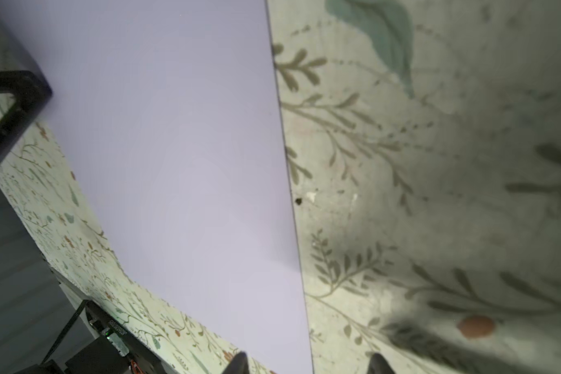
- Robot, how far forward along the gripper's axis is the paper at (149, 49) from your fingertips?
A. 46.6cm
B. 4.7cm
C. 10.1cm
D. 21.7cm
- B
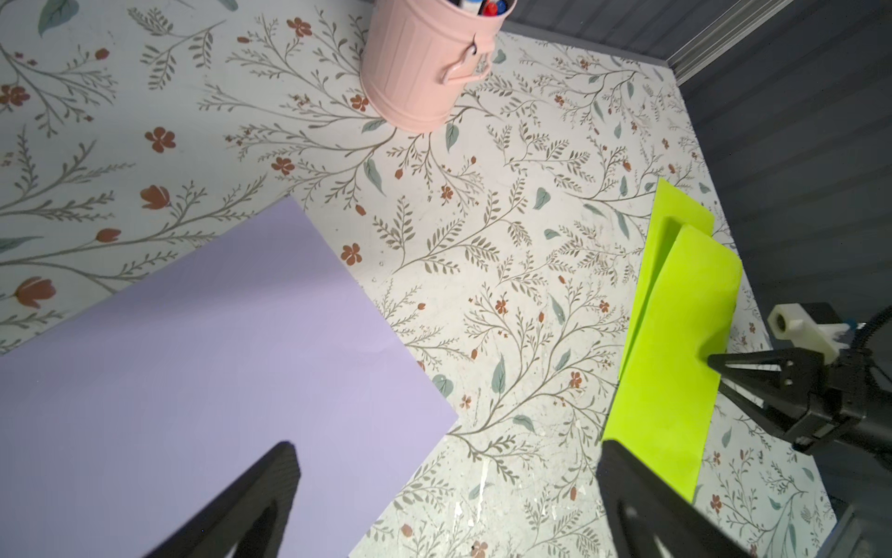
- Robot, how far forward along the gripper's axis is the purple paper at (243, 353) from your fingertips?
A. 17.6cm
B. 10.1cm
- B
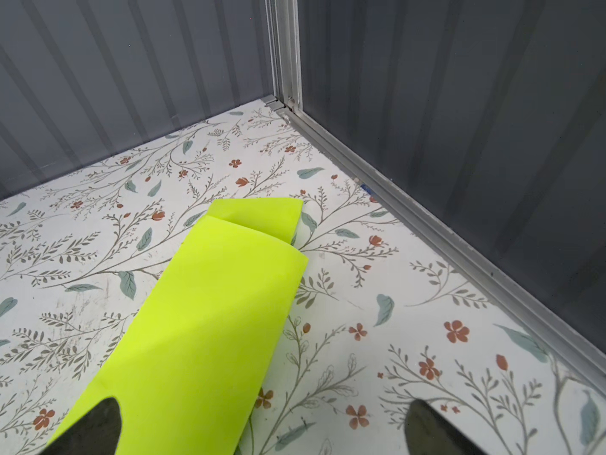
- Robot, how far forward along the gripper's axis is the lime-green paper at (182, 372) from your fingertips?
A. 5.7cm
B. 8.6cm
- B
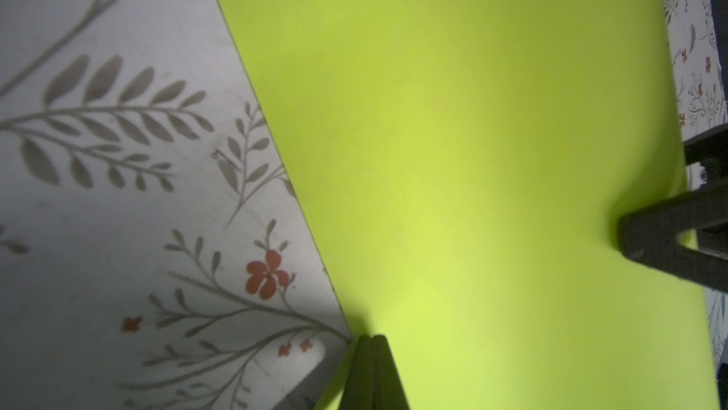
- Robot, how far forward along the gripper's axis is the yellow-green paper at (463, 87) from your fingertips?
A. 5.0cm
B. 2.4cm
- A
